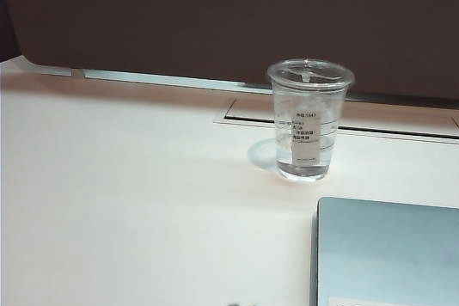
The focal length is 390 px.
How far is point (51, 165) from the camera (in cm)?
46.5
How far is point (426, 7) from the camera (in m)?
0.61
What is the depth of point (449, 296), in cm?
29.1
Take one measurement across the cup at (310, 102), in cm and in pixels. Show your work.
Physical size ≈ 13.9 cm
Endpoints: (310, 59), (310, 180)
Size in pixels = 180 - 59 = 121 px
